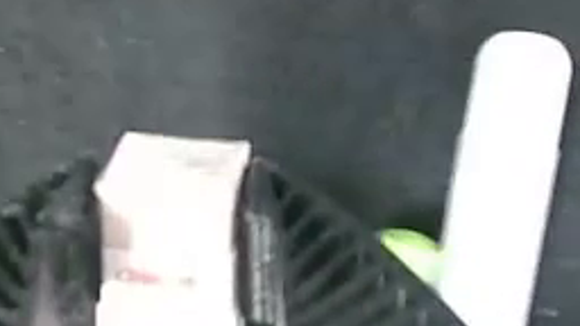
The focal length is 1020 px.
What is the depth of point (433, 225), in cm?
15.8
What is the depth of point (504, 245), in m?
0.15
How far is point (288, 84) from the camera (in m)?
0.15
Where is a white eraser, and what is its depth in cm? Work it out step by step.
Position in the image: (499, 198)
Endpoints: (449, 189), (549, 207)
Size in pixels = √((549 − 449)² + (207 − 189)²) = 102 px
True size ≈ 1.4 cm
Distance from the camera = focal length × true size / size in pixels = 1020 × 1.4 / 102 = 14.0 cm
